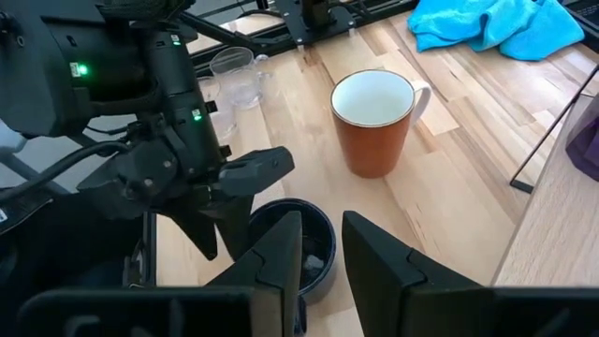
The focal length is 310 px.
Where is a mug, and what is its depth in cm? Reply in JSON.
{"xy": [377, 107], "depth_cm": 33.8}
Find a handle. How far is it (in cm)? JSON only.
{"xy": [421, 85], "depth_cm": 36.5}
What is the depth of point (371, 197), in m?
0.41
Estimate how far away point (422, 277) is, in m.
0.06
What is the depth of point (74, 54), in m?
0.17
